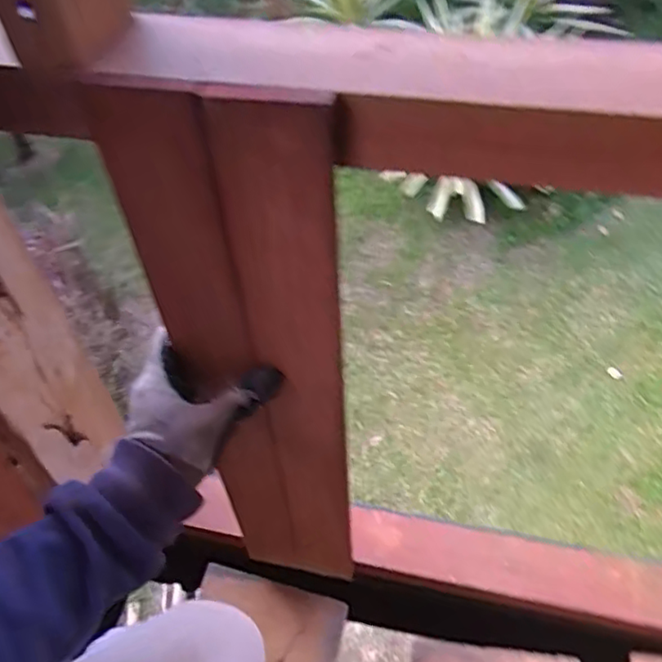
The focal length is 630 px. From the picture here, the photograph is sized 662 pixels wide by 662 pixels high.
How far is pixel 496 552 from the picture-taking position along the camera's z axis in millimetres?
772

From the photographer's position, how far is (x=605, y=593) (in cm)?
73.5

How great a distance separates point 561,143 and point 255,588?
2.073ft

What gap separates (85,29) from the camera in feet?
1.331

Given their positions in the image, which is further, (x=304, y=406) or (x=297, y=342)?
(x=304, y=406)

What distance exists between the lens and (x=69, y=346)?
700 millimetres

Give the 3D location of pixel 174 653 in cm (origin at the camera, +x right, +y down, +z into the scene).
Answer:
(-12.4, 25.5, 49.4)

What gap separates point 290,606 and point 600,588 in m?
0.367

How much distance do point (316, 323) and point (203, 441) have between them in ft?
0.393

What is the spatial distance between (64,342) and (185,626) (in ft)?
1.105

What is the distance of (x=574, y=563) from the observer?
77.1 cm

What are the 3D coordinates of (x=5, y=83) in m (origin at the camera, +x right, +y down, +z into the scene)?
(-0.178, -0.135, 0.340)

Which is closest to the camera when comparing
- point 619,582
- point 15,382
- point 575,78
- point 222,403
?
point 575,78

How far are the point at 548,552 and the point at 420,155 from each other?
63.4 cm

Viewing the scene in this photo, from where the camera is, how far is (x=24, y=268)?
62.5 centimetres

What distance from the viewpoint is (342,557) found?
755mm

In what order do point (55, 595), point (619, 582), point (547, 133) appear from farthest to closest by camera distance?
point (619, 582) > point (55, 595) > point (547, 133)

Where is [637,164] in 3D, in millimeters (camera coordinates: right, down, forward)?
(147, -80, 301)

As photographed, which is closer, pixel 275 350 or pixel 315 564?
pixel 275 350

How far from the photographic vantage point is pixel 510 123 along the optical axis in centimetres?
28.6

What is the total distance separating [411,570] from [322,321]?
0.441 metres

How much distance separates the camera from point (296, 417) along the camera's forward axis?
0.496 m

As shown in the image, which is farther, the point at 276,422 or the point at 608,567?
the point at 608,567
